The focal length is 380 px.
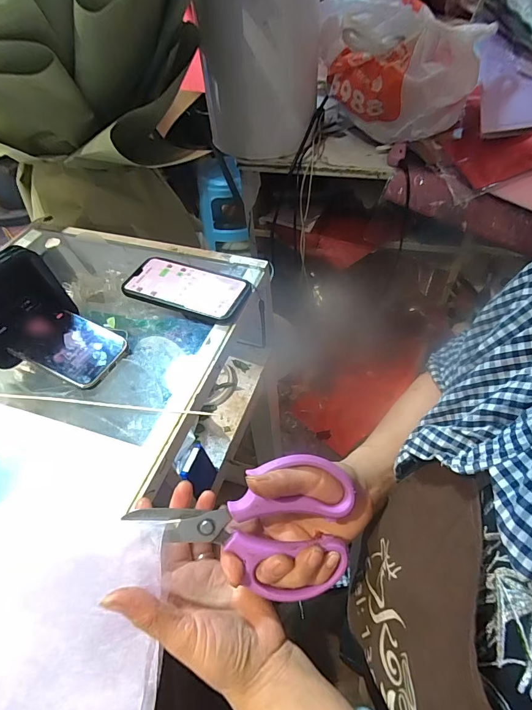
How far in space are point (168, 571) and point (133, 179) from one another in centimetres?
67.3

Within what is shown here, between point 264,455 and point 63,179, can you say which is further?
point 264,455

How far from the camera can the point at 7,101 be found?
0.52 meters

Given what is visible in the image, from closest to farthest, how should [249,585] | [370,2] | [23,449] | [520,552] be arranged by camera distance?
1. [520,552]
2. [249,585]
3. [23,449]
4. [370,2]

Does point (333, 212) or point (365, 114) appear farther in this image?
point (333, 212)

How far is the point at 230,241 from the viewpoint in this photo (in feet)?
5.87

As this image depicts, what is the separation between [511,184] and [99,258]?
2.418 feet

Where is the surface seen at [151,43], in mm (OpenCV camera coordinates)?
(-157, -430, 548)

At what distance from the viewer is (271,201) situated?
93.4 cm

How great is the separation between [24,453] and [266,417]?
90.4cm

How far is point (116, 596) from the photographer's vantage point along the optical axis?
0.21 meters

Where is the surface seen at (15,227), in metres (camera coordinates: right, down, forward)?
(-0.736, -0.374, 1.171)

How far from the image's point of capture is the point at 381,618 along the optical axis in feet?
0.85

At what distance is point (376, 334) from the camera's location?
1.07 meters

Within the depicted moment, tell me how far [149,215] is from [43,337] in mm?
407

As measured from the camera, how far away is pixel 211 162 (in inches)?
62.99

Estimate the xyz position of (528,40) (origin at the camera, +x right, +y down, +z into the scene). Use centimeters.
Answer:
(51.9, -62.0, 73.7)

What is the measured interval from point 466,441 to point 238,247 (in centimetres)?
171.4

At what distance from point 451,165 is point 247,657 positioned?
819mm

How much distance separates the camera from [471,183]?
0.69 metres

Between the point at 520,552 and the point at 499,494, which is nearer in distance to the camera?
the point at 520,552

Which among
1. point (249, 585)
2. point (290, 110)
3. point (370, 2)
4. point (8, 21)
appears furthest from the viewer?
point (290, 110)

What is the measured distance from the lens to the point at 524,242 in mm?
709
